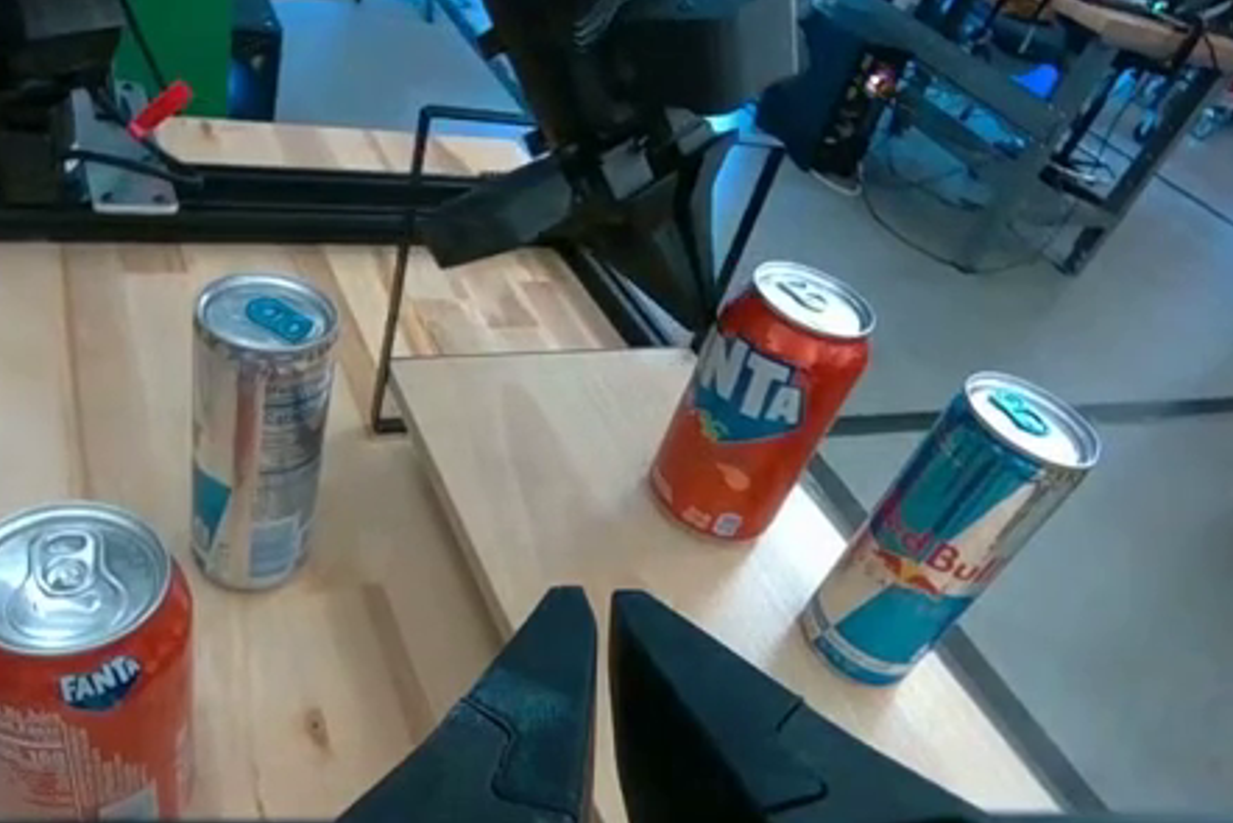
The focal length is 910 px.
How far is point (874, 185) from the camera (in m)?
3.594
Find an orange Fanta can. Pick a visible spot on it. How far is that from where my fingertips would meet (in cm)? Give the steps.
Where the fingertips would meet: pixel (620, 636), depth ≈ 10.9 cm
Orange Fanta can: pixel (754, 405), depth ≈ 39.5 cm
Ahead = object depth − fingertip depth = 39.5 − 10.9 = 28.6 cm
Right of the fingertips ≈ 8.6 cm
Down from the fingertips ≈ -5.1 cm
Straight-line distance = √(ahead² + right² + down²) = √(28.6² + 8.6² + (-5.1)²) = 30.3 cm
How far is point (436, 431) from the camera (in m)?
0.450
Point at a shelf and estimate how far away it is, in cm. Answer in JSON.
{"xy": [539, 444], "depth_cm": 46.2}
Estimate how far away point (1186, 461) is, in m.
2.594
